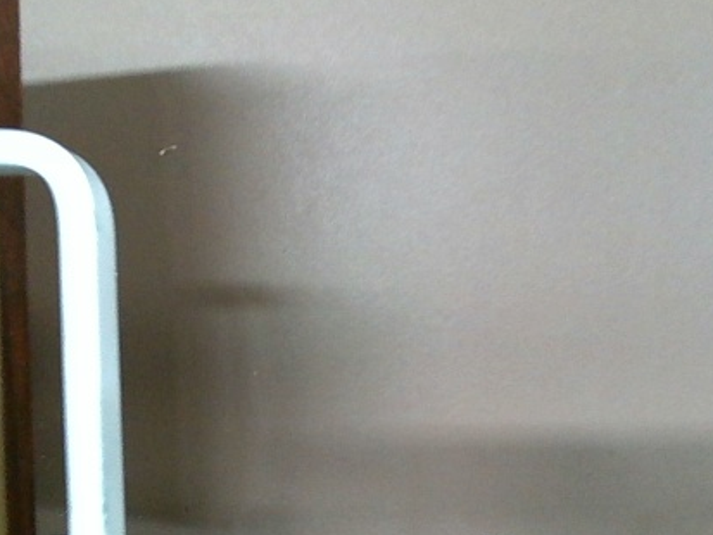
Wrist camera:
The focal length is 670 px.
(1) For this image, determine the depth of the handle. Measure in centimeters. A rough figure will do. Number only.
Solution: 13
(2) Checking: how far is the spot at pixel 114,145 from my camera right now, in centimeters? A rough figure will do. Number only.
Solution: 28
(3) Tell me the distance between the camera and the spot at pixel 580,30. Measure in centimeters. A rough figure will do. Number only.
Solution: 26
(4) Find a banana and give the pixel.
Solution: not in the image
